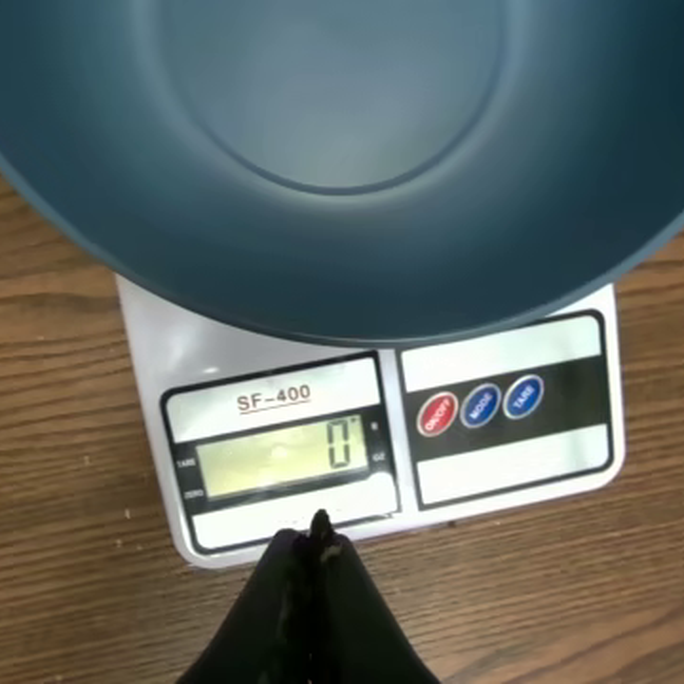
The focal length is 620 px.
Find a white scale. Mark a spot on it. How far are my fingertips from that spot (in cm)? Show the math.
Where the fingertips would meet: pixel (313, 562), depth ≈ 9.5 cm
White scale: pixel (407, 437), depth ≈ 19.8 cm
Ahead = object depth - fingertip depth = 19.8 - 9.5 = 10.3 cm
Right of the fingertips ≈ 2.9 cm
Down from the fingertips ≈ -0.4 cm
Distance = √(ahead² + right² + down²) = √(10.3² + 2.9² + (-0.4)²) = 10.7 cm
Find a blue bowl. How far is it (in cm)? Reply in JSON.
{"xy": [369, 171], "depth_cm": 17.6}
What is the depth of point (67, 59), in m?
0.143
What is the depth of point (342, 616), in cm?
6.6
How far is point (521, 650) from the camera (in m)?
0.224
